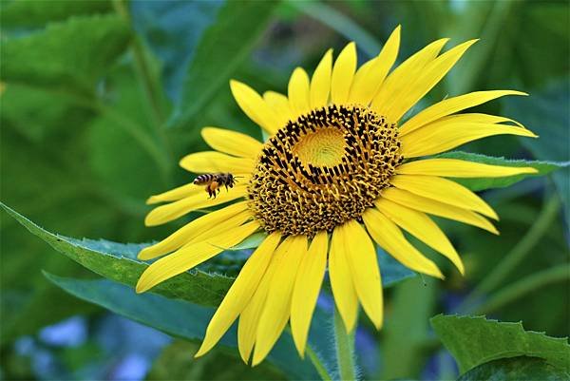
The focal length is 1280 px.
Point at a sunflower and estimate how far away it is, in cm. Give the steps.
Location: (331, 192)
Endpoints: (137, 289), (519, 92)
Size in pixels = sqrt((519 - 137)^2 + (289 - 92)^2) = 430 px
Actual size ≈ 12.4 cm
Distance = focal length * actual size / size in pixels = 1280 * 12.4 / 430 = 36.9 cm
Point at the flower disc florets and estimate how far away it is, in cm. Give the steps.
Location: (322, 169)
Endpoints: (256, 213), (394, 123)
Size in pixels = sqrt((394 - 256)^2 + (213 - 123)^2) = 165 px
Actual size ≈ 4.9 cm
Distance = focal length * actual size / size in pixels = 1280 * 4.9 / 165 = 38.0 cm
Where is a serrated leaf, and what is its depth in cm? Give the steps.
Location: (503, 162)
Endpoints: (436, 157), (569, 165)
Size in pixels = sqrt((569 - 436)^2 + (165 - 157)^2) = 133 px
Actual size ≈ 3.9 cm
Distance = focal length * actual size / size in pixels = 1280 * 3.9 / 133 = 37.5 cm
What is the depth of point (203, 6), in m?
0.520
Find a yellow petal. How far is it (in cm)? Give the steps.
Location: (460, 168)
Endpoints: (396, 168), (537, 171)
Size in pixels = sqrt((537 - 396)^2 + (171 - 168)^2) = 141 px
Actual size ≈ 3.8 cm
Distance = focal length * actual size / size in pixels = 1280 * 3.8 / 141 = 34.5 cm
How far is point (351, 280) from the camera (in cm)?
33.3
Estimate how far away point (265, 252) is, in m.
0.358
